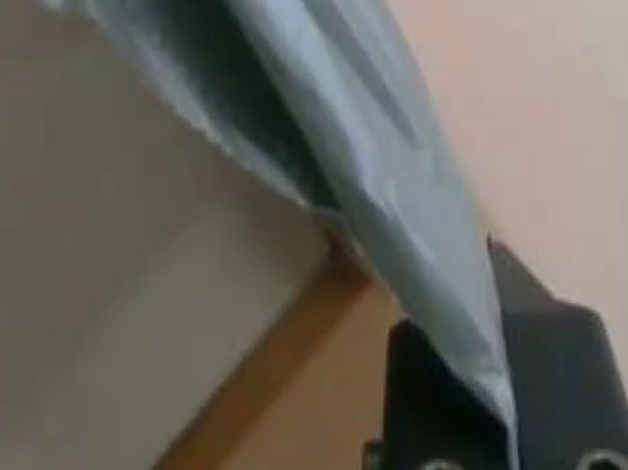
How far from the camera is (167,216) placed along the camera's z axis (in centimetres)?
22.8

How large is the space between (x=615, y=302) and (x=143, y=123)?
0.35m

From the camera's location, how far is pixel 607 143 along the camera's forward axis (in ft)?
1.64

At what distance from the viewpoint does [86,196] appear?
0.800ft

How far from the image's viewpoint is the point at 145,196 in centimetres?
23.3

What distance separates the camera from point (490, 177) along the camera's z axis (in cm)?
53.4

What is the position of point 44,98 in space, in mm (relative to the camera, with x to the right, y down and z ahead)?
(-82, -32, 258)

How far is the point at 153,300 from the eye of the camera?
0.23 m

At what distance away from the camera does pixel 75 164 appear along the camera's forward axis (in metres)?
0.25

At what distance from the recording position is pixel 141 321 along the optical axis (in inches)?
8.95

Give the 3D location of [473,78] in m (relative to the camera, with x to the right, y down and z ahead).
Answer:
(0.114, -0.083, 0.552)

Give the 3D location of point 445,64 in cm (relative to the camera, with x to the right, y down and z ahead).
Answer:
(9.6, -9.3, 56.4)

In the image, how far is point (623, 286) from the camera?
1.579 ft
